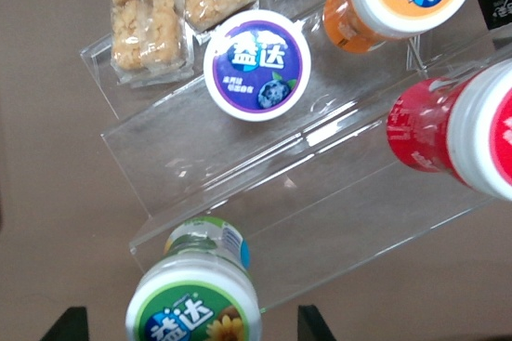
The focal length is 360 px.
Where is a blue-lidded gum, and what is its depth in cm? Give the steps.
Location: (257, 63)
Opposite edges: (257, 9), (257, 121)
Size in the image = 121 − 9 = 112 px
Actual size ≈ 5.4 cm
Depth = focal length × actual size ÷ size in the image = 360 × 5.4 ÷ 112 = 17.4 cm
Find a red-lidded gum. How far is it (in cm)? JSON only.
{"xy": [466, 130], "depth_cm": 12.8}
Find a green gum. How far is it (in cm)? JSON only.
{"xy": [193, 321], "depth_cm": 13.9}
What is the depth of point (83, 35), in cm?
34.7
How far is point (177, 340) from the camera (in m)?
0.141
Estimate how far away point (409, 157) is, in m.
0.190
